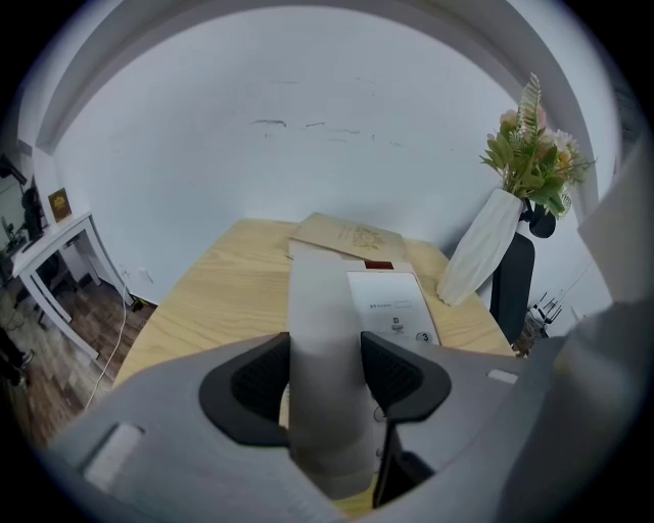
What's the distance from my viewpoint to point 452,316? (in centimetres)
23.0 centimetres
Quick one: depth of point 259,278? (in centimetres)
24.5 centimetres
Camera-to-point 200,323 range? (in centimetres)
16.1 centimetres
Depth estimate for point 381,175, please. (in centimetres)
35.3 centimetres
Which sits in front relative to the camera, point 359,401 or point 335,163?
point 359,401
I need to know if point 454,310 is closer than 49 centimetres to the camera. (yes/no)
yes
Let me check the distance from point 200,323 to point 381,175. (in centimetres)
47.0 centimetres
